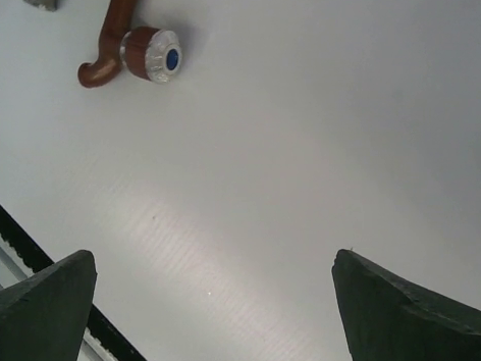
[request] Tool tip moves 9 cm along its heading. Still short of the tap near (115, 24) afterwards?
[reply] Yep.
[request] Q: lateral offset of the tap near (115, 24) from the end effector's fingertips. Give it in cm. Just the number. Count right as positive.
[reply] -8
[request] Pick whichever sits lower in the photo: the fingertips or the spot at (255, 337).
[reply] The spot at (255, 337).
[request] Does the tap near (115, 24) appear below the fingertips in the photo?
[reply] Nope.
